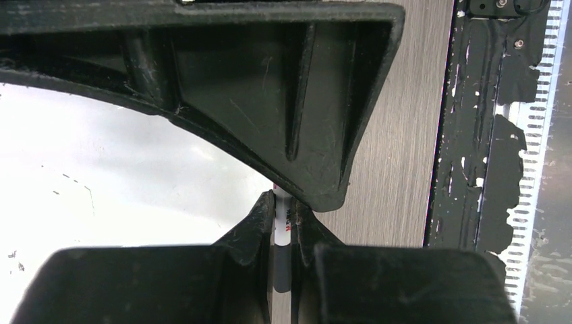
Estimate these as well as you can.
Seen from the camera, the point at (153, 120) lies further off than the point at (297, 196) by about 0.148 m.
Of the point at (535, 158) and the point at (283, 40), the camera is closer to the point at (283, 40).
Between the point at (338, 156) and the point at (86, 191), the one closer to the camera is the point at (338, 156).
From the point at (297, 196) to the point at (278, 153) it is 0.023 m.
